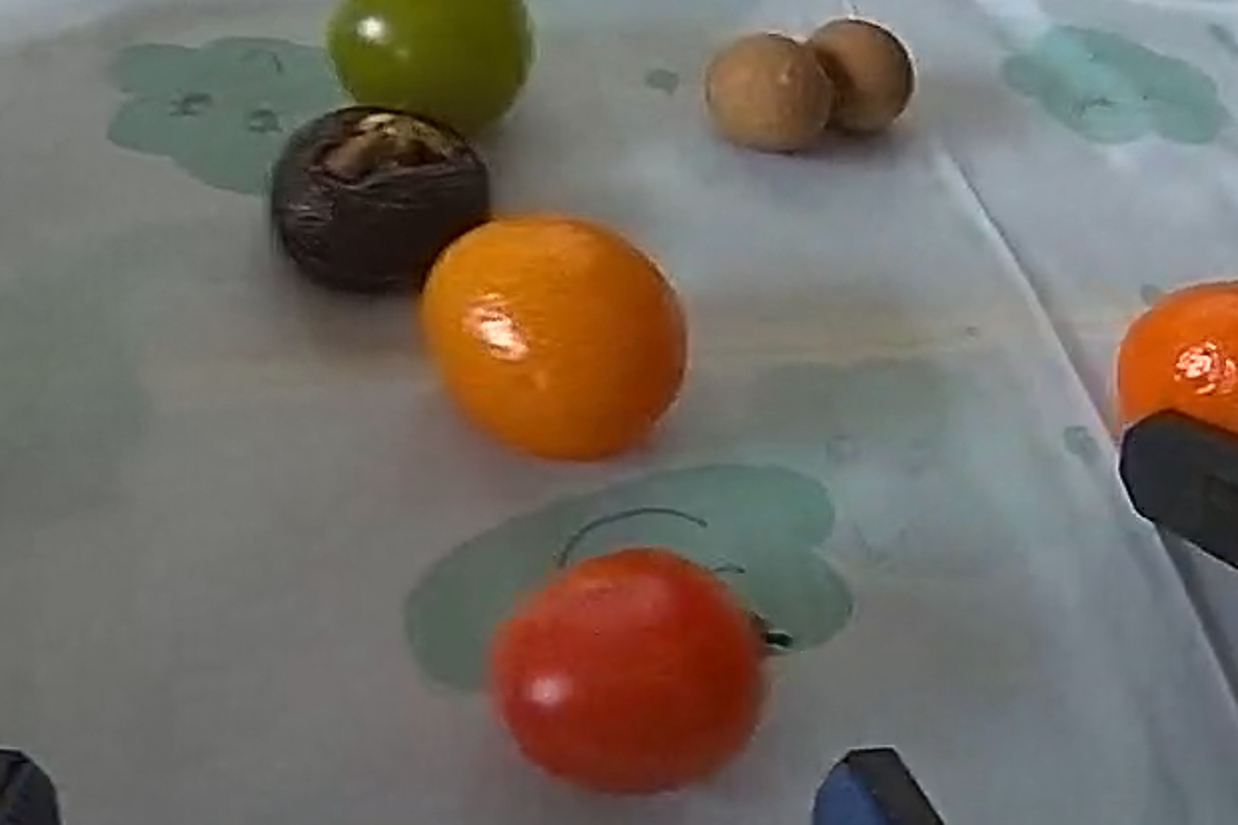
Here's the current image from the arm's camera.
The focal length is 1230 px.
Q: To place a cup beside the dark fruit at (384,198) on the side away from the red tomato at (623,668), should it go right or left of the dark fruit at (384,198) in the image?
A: Left
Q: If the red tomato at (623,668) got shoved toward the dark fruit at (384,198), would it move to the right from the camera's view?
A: No
